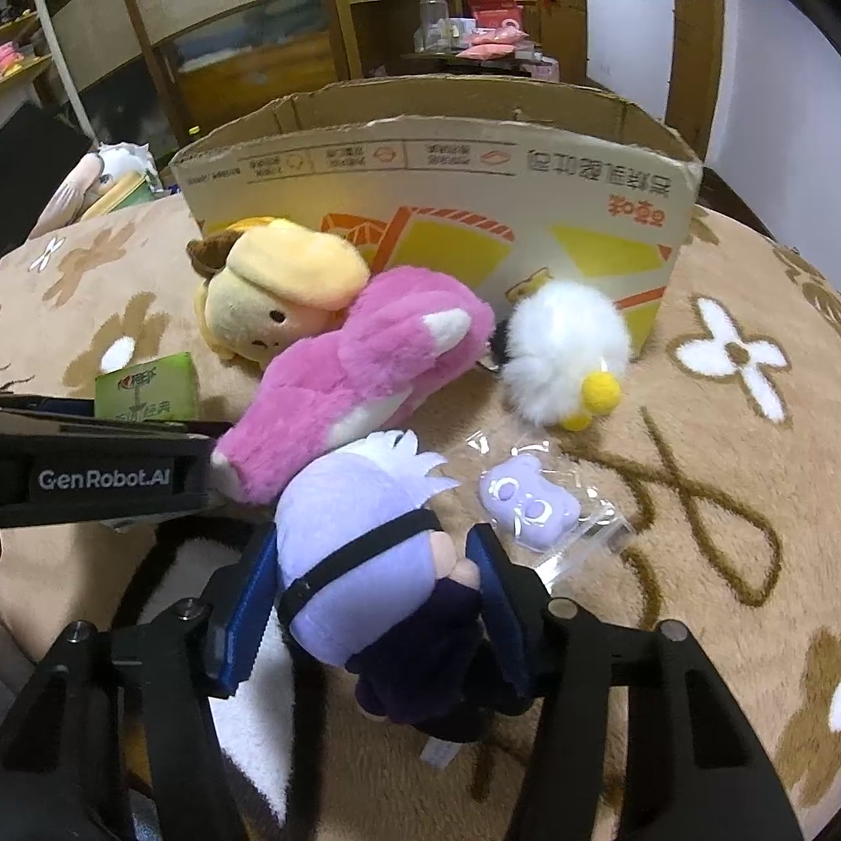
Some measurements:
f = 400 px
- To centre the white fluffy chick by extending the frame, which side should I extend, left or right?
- right
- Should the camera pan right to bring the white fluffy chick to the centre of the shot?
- yes
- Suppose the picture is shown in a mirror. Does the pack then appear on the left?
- no
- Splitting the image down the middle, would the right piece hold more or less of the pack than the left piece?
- less
